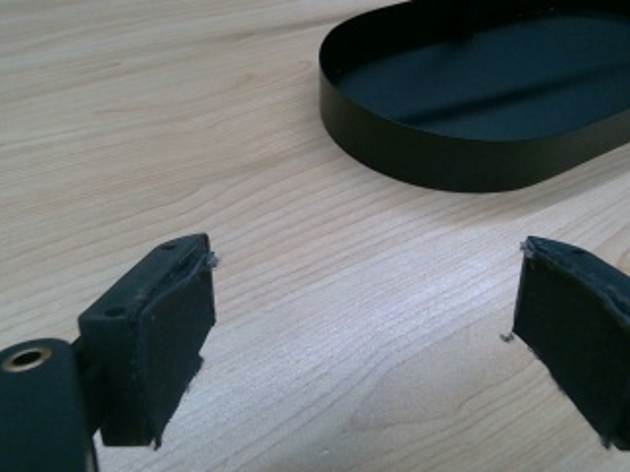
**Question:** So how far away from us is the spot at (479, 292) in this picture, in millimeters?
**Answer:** 167

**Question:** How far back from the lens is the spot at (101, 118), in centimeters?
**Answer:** 25.0

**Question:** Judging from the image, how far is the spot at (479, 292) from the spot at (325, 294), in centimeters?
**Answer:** 6.1

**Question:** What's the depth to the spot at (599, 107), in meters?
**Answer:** 0.251

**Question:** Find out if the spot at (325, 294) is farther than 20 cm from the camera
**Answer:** No

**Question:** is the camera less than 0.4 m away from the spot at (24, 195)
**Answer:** Yes

